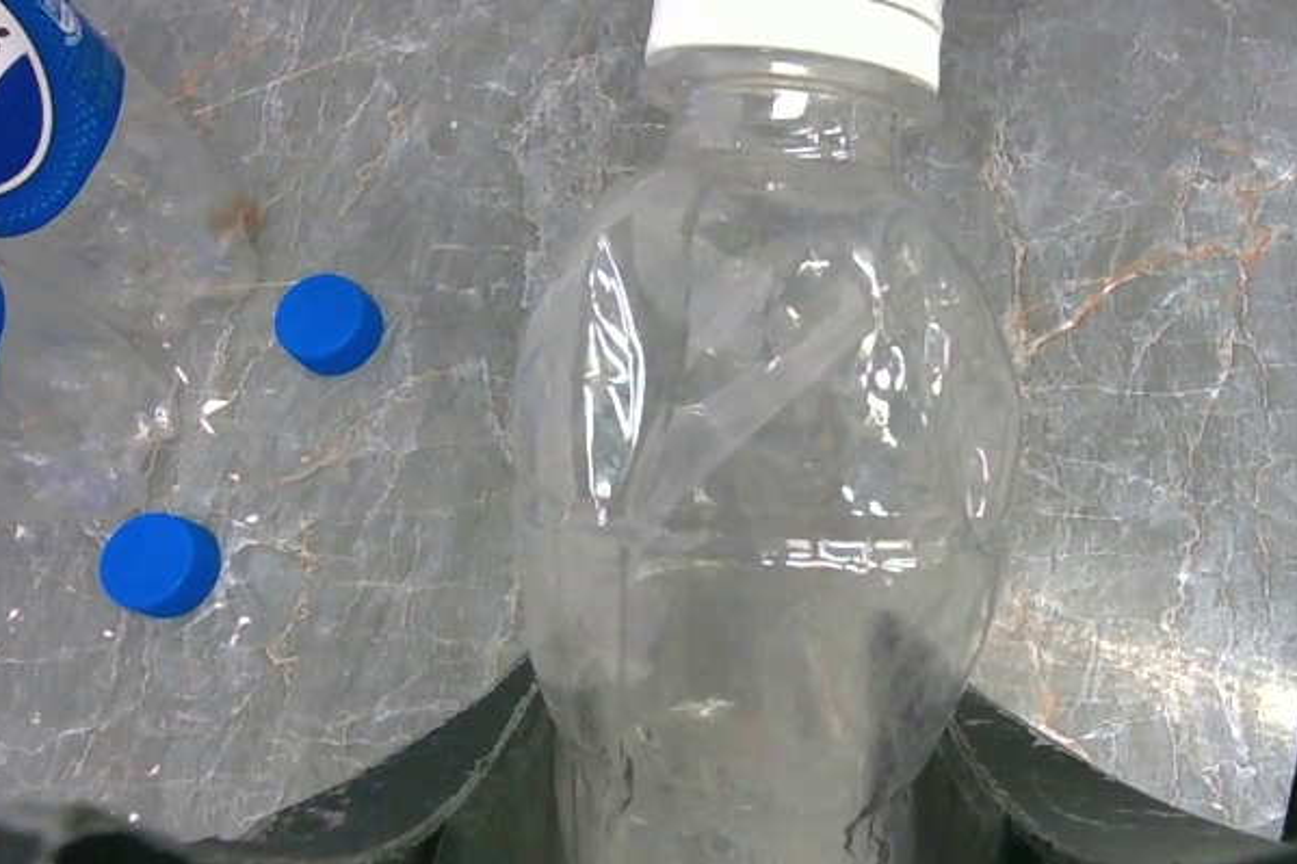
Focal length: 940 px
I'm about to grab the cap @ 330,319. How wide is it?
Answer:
Best guess: 3.1 cm.
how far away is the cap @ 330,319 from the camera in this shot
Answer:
Somewhere near 28.5 cm.
